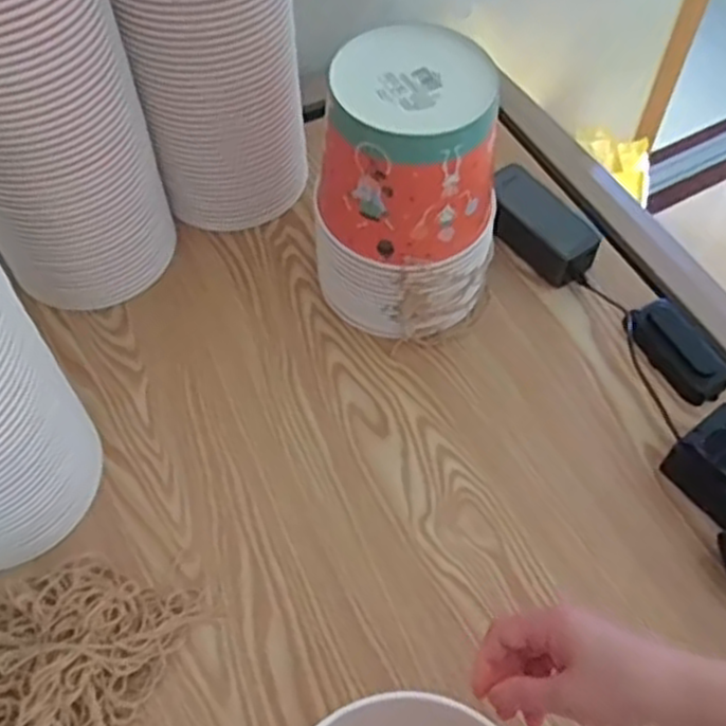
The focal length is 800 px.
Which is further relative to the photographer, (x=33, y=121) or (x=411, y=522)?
(x=411, y=522)

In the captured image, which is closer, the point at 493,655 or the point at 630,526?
the point at 493,655

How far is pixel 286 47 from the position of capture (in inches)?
28.83

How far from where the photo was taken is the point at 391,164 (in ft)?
1.938

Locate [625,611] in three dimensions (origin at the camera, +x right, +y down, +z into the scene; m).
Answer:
(0.206, 0.194, 0.629)

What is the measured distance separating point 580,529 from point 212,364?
36.0cm

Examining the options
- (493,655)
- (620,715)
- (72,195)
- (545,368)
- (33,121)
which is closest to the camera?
(620,715)

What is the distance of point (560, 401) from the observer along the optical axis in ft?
2.408

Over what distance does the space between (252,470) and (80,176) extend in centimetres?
28.4

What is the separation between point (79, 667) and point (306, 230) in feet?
1.537

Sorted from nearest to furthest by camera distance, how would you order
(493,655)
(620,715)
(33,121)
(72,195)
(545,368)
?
(620,715) < (493,655) < (33,121) < (72,195) < (545,368)

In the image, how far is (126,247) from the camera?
73.5 cm

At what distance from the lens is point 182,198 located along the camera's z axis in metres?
0.813

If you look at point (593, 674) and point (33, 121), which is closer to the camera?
point (593, 674)

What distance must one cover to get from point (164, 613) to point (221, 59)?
0.463 meters

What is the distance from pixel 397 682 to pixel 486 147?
1.349ft

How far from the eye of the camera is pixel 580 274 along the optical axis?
775mm

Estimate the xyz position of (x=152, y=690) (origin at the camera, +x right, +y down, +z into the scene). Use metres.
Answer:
(-0.155, 0.242, 0.599)

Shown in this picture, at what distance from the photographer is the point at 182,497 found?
678 mm

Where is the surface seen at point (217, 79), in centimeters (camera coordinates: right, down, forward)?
(-13.0, -25.3, 70.8)

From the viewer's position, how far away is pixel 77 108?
61.0 centimetres

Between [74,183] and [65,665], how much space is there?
37.2cm

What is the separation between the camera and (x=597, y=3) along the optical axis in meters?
1.422
